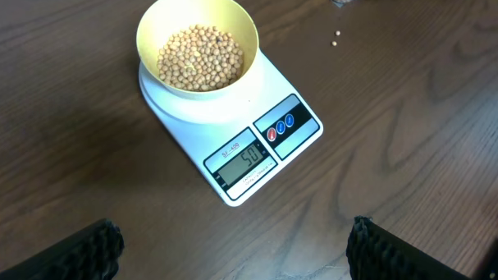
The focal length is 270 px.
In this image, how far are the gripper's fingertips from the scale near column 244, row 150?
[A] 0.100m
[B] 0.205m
B
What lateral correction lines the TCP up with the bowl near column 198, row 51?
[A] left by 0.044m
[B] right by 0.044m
A
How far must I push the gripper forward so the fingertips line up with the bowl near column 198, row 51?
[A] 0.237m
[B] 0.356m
A
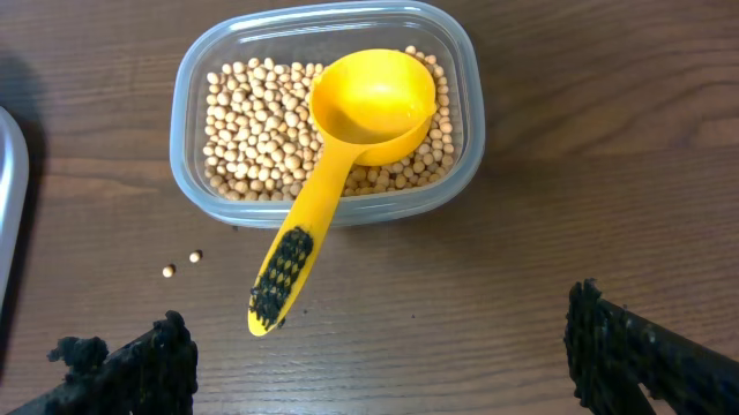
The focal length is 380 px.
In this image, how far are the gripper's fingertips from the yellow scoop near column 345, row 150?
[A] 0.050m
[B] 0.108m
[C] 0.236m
B
